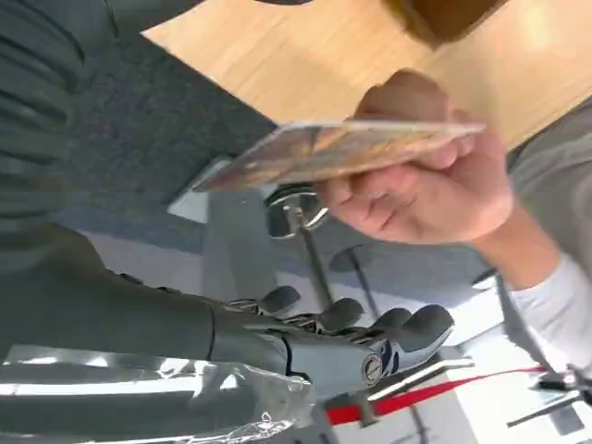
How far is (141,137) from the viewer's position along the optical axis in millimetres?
1286

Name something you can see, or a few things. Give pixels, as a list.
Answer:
- card (337, 153)

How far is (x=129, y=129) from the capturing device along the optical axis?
49.14 inches

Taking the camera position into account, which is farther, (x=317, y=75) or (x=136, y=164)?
(x=136, y=164)

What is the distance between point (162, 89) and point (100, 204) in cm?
53.4

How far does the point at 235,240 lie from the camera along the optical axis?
1338 mm

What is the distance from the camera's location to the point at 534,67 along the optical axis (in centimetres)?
39.3

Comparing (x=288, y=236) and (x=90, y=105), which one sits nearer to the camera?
(x=90, y=105)

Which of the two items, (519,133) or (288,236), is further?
(288,236)

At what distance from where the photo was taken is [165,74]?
3.734ft

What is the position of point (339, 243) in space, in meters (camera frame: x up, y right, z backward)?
(-0.122, 0.251, -2.242)

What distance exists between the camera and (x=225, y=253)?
51.27 inches

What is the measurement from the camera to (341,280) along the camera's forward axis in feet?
8.594

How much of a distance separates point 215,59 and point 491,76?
0.893ft

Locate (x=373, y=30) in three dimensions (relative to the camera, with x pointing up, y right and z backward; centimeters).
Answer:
(15.0, 6.1, -31.0)

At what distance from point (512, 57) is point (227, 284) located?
1040 millimetres

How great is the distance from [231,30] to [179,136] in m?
1.104

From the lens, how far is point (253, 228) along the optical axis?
1.444m
